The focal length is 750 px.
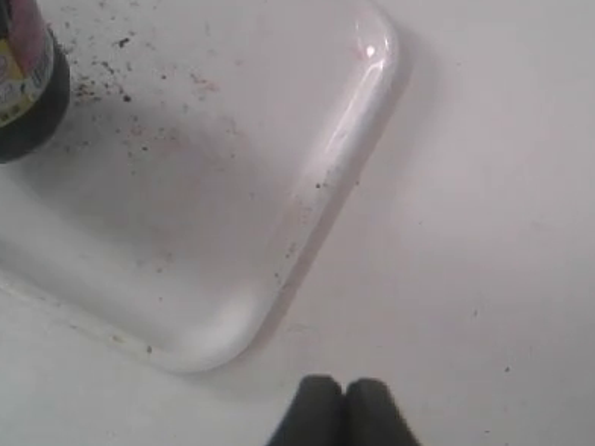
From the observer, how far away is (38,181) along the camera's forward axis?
0.331 m

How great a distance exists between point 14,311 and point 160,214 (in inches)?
2.79

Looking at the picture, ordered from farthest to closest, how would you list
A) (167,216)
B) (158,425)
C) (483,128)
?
1. (483,128)
2. (167,216)
3. (158,425)

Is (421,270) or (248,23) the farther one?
(248,23)

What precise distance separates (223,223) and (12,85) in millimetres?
100

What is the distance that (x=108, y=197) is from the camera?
0.332m

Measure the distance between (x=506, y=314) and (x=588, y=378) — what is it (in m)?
0.046

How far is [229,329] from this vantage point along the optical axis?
31.8cm

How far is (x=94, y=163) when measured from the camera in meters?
0.335

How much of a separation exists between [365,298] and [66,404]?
0.431 feet

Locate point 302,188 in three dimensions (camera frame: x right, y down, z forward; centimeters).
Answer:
(0.2, -1.5, 33.7)

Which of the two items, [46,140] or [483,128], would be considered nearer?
[46,140]

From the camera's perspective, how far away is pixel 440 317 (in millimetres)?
330

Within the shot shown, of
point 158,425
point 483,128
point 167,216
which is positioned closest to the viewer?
point 158,425

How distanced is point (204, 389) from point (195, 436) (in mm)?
19

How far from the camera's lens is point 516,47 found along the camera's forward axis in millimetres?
370

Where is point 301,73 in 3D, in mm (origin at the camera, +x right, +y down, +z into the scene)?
(2, -70, 354)

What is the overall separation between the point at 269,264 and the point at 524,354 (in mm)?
120

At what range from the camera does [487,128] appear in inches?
14.04

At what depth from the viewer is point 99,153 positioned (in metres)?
0.336

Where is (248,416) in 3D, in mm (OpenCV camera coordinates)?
(-20, 81, 313)

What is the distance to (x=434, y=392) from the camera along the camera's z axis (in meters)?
0.321

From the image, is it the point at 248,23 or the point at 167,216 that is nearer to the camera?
the point at 167,216
